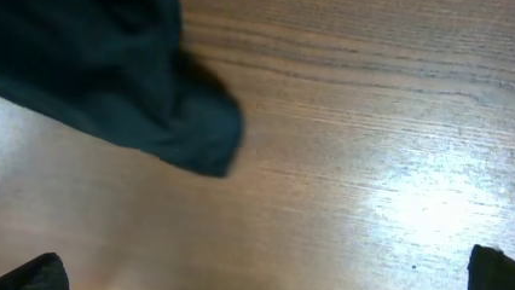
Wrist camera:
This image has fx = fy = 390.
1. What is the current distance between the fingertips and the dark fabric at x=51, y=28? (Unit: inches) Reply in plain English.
From the end effector fingertips to the dark fabric at x=51, y=28 it is 8.3 inches.
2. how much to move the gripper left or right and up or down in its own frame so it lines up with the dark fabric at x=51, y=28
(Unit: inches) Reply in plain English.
To center the dark fabric at x=51, y=28 on the tool axis, the gripper moves 4.9 inches to the left and 1.2 inches up.
